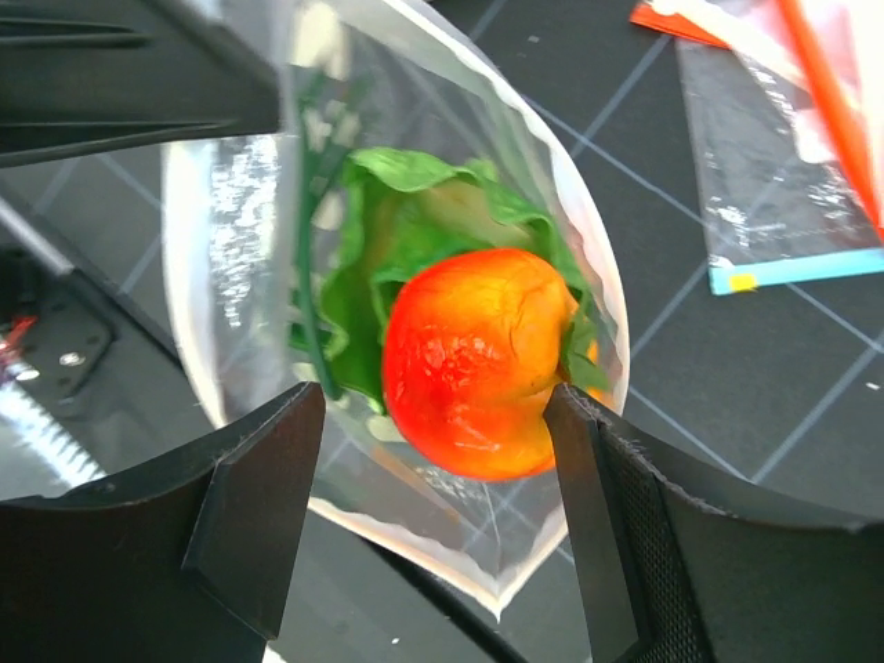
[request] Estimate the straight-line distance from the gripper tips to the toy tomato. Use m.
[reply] Around 0.02m to the toy tomato.
